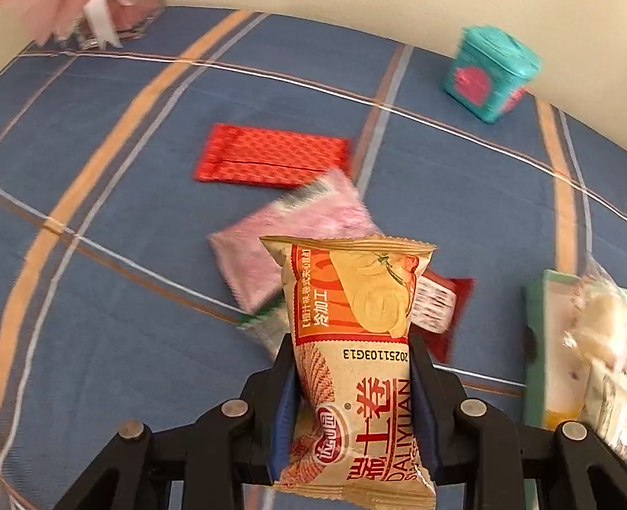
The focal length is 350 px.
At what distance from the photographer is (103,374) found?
0.19 m

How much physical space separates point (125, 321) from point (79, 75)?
1.109 feet

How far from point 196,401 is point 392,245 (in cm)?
15.7

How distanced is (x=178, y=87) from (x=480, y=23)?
15.23 inches

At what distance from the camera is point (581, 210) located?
279 millimetres

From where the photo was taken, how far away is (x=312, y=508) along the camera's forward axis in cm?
16.7

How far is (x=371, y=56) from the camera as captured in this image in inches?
13.85

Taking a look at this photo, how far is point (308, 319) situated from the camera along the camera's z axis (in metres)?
0.10

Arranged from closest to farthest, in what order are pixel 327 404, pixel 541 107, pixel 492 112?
1. pixel 327 404
2. pixel 492 112
3. pixel 541 107

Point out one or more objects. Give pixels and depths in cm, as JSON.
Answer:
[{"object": "pink packet", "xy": [289, 216], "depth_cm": 21.4}, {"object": "red packet", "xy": [269, 156], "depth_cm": 26.4}]

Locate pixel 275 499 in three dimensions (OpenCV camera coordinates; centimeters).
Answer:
(-2.7, 14.6, 16.9)

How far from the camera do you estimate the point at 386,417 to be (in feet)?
0.28

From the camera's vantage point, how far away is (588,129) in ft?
1.18

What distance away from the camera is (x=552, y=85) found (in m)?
0.37

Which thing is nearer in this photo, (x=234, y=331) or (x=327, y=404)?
(x=327, y=404)

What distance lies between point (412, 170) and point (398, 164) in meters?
0.01

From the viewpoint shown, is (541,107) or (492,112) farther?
(541,107)

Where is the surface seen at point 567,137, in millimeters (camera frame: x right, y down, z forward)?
(323, -154, 337)
